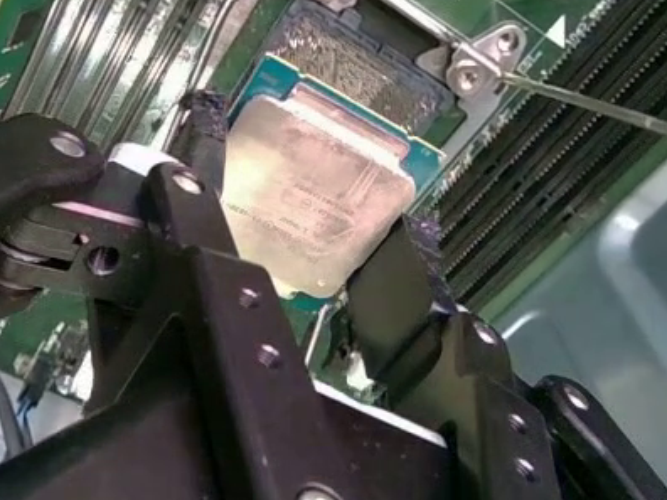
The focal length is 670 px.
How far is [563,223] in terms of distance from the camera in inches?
8.23

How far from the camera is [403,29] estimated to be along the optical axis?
0.572 ft

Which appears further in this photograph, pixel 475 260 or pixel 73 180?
pixel 475 260

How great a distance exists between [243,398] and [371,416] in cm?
2.6

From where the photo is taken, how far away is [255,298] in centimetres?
8.6

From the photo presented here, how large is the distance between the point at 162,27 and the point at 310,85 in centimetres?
5.3

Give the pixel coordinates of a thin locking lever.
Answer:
(624, 118)

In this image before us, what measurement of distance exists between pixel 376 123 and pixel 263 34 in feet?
0.159

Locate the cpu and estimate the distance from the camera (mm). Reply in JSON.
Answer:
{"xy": [319, 177], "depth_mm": 143}

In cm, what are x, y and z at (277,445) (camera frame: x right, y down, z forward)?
(-0.6, 1.9, 6.6)

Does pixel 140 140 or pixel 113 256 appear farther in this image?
pixel 140 140

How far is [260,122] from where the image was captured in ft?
0.443

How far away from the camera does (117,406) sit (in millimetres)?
70

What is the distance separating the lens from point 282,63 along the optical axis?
135 mm

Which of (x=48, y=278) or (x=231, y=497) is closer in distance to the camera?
(x=231, y=497)

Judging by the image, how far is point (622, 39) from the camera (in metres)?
0.181

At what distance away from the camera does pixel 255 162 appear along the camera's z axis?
140 millimetres

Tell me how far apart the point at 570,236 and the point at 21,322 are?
183 mm

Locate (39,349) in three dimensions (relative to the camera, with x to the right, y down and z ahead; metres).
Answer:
(-0.105, 0.036, 0.229)
